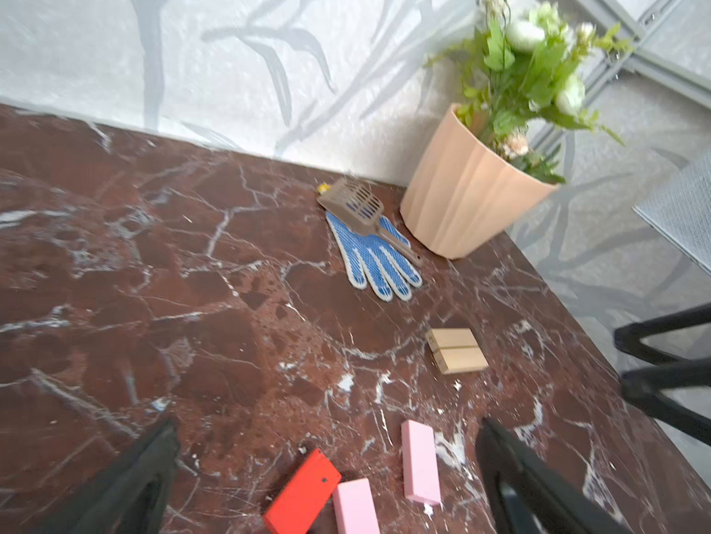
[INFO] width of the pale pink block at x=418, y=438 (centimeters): 3.3
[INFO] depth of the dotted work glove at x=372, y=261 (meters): 0.456
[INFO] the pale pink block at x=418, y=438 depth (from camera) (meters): 0.301
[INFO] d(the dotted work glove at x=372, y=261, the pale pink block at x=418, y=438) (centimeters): 22.4
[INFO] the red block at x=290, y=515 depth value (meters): 0.223
